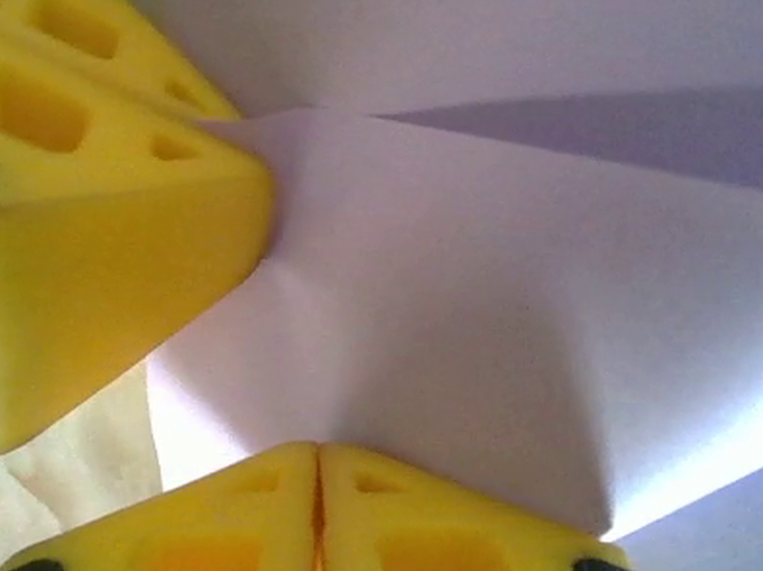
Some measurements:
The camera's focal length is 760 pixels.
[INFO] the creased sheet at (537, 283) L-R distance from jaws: right by 2 centimeters
